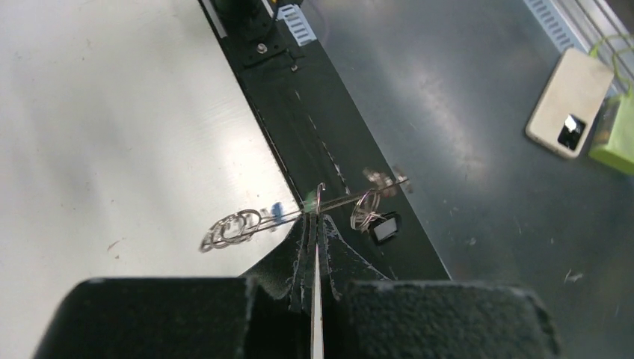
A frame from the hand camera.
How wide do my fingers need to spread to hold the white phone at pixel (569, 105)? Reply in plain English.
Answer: To grasp the white phone at pixel (569, 105), the gripper must open about 8.2 cm.
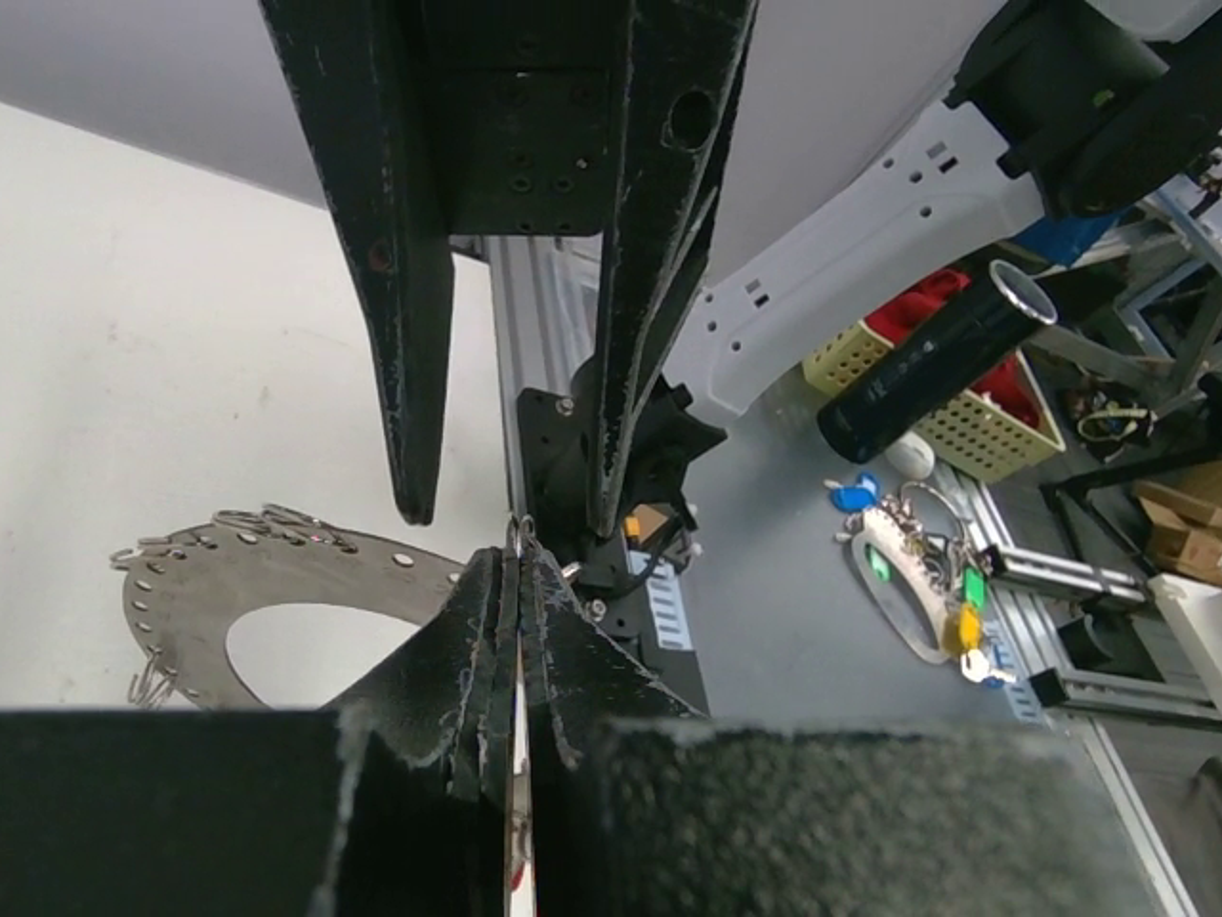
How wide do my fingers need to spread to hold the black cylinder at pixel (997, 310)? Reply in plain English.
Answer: To grasp the black cylinder at pixel (997, 310), the gripper must open about 6.4 cm.
